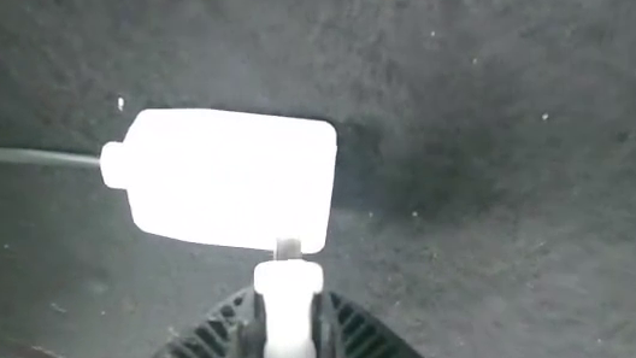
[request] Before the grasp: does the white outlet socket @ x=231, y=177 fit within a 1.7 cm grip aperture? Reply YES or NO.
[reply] NO
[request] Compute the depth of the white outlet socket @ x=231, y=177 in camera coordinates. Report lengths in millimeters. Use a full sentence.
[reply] The camera is separated from the white outlet socket @ x=231, y=177 by 129 mm.
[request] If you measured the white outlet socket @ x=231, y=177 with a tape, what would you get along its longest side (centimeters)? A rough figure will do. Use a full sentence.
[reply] Physically, the white outlet socket @ x=231, y=177 is about 6 cm in length.
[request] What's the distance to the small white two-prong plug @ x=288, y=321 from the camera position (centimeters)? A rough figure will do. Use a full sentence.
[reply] The small white two-prong plug @ x=288, y=321 appears at a camera distance of 12 cm.
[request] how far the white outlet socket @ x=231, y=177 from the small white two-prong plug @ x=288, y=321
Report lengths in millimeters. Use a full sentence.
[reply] The distance from the white outlet socket @ x=231, y=177 to the small white two-prong plug @ x=288, y=321 is 36 mm.
